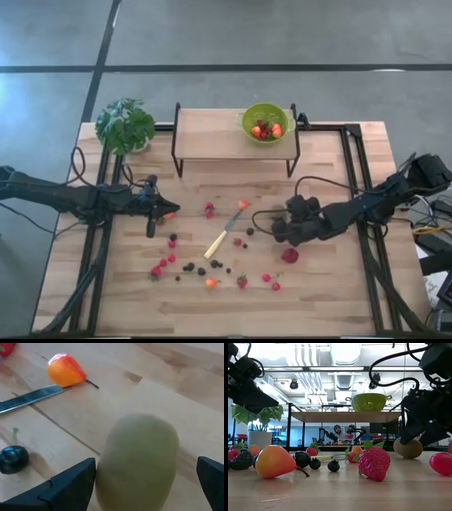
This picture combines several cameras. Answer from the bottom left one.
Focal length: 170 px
Query: Am I, at my fingertips, closer than 2 inches to the brown-green kiwi-like ball at 138,449?
Result: yes
